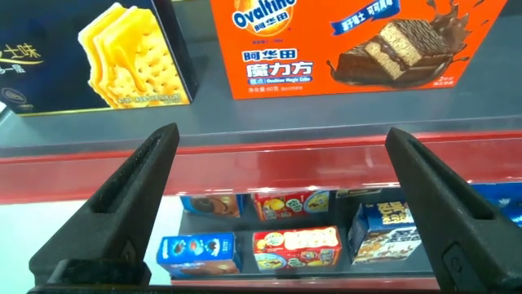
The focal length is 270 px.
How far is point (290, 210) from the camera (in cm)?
54.9
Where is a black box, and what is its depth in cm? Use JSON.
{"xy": [90, 57], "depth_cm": 22.5}
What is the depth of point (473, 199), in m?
0.08
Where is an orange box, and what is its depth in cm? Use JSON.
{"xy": [358, 45], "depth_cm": 21.8}
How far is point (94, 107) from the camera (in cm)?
26.5
